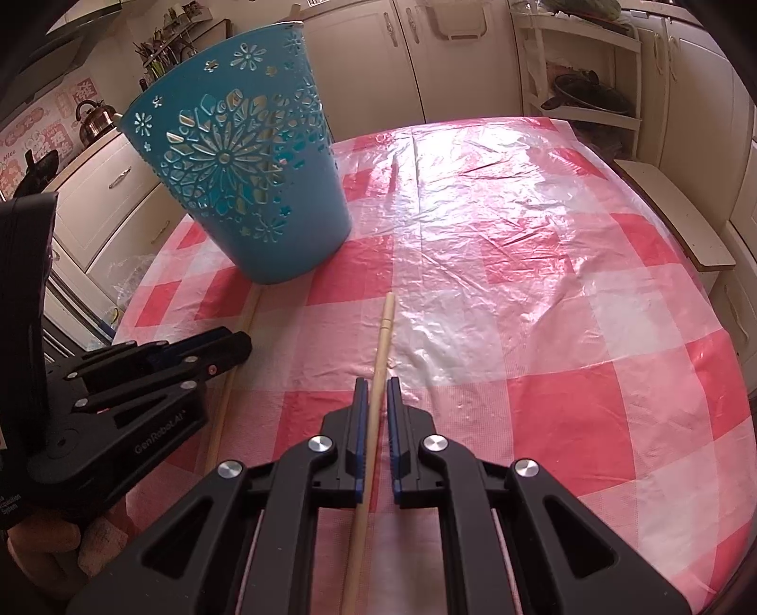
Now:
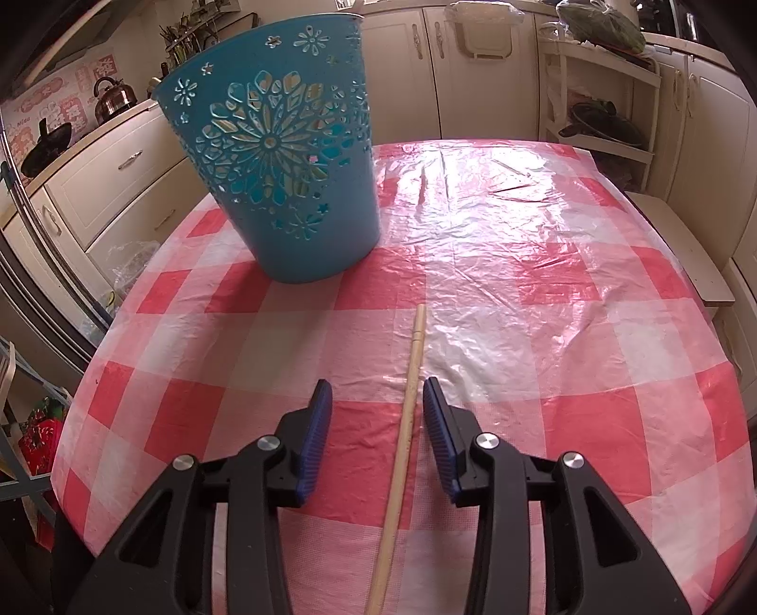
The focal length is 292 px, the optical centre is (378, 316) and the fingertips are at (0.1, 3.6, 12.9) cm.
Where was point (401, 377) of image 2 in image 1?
[367, 365]
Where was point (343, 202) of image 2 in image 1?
[306, 202]
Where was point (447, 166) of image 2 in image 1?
[418, 151]
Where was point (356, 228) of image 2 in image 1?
[323, 225]
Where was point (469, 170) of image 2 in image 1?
[440, 153]
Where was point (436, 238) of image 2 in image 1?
[404, 225]
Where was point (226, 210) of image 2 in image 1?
[200, 223]
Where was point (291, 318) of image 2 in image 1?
[269, 317]
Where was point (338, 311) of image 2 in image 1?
[310, 306]
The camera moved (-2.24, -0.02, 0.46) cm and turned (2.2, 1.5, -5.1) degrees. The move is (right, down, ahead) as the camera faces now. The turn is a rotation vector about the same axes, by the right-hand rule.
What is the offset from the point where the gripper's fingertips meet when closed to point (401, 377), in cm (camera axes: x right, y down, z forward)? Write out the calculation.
Match in image 1: (367, 365)
Lens distortion: small
Without the rotation = (367, 365) rotated by (-2.2, -1.5, 5.1) degrees = (354, 375)
Shift in x = 354 - 401 = -47 px
Pixels from centre = 354 - 378 = -24 px
Depth = (focal length × move right - pixels from centre × move ahead) / shift = (292 × (-2.24) - (-24) × 0.46) / (-47) = (-654.08 - (-11.04)) / (-47) = -643.04 / (-47) = 13.7 cm
Right of the camera = (x - centre x) × depth / focal length = (401 - 378) × 13.7 / 292 = 1.1 cm
Down from the camera = (y - centre y) × depth / focal length = (377 - 316) × 13.7 / 292 = 2.9 cm
From the fingertips = (right, down, depth) - fingertips = (1.1, 2.9, 13.7) - (0.1, 3.6, 12.9) = (1.0, -0.7, 0.8) cm
Would closing now pinch that exact spot? maybe
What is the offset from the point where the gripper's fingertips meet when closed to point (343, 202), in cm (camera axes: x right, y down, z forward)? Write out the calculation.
Match in image 1: (306, 202)
Lens distortion: too large to triangulate
Depth ≈ 16.0 cm
Right of the camera ≈ -2.0 cm
Down from the camera ≈ -6.7 cm
From the fingertips = (right, down, depth) - fingertips = (-2.0, -6.7, 16.0) - (0.1, 3.6, 12.9) = (-2.1, -10.3, 3.1) cm
Would closing now pinch that exact spot? no
